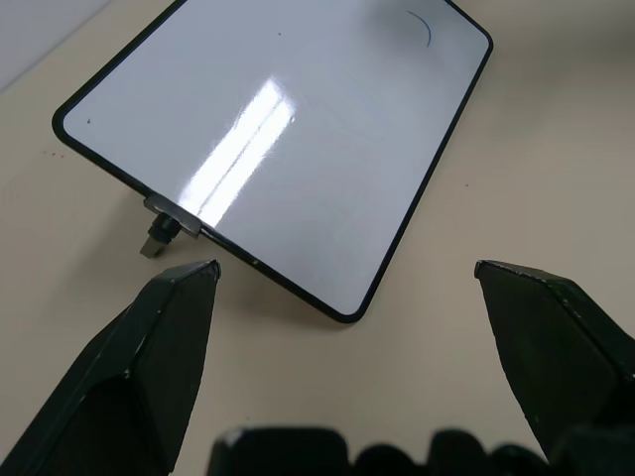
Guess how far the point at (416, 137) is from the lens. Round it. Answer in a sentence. In this image, the depth of the point at (416, 137) is roughly 0.27 meters.
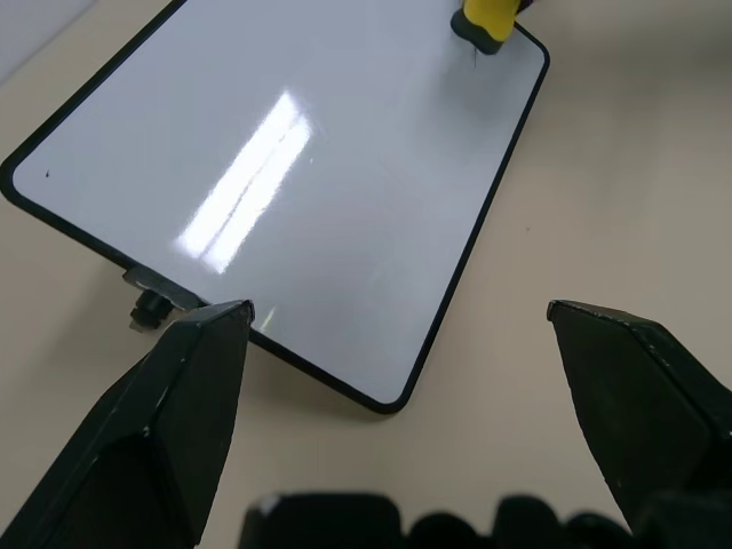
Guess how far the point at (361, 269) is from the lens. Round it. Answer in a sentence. In this image, the depth of the point at (361, 269) is roughly 0.22 meters.
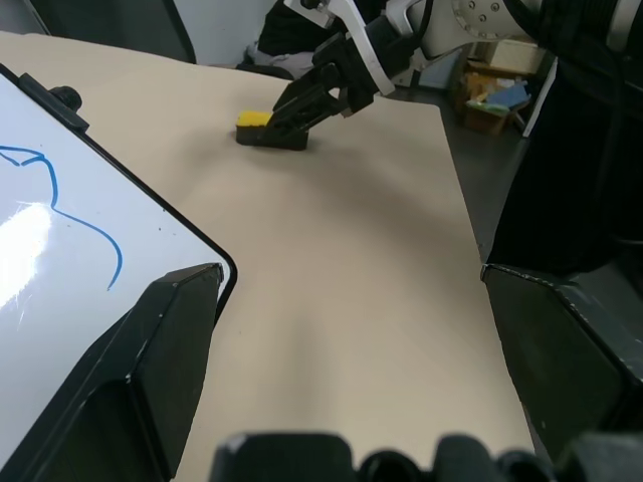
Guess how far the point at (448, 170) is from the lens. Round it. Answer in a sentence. In this image, the depth of the point at (448, 170) is roughly 0.40 meters.
